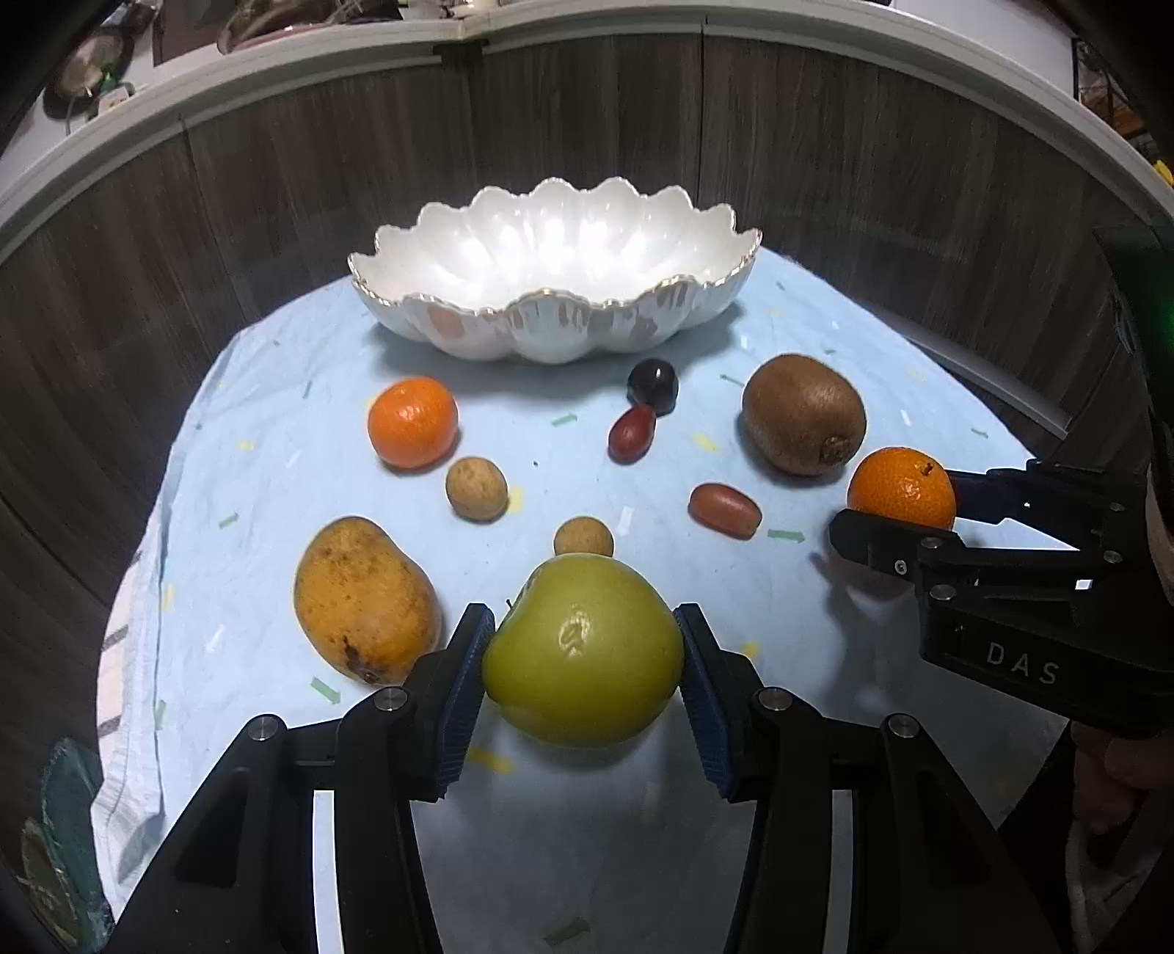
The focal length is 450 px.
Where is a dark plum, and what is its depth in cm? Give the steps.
Location: (651, 384)
Edges: (630, 373), (677, 396)
Apparent span = sqrt((677 - 630)^2 + (396 - 373)^2) = 52 px
Real span ≈ 2.7 cm
Depth = focal length * real span / apparent span = 450 * 2.7 / 52 = 23.4 cm
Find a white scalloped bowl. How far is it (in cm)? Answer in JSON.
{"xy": [558, 331], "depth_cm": 20.6}
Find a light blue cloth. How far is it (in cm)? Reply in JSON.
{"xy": [243, 412], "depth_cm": 24.9}
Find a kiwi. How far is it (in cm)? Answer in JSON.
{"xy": [804, 424], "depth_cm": 17.2}
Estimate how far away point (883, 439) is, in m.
0.213
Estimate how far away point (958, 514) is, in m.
0.138
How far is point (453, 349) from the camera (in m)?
0.226
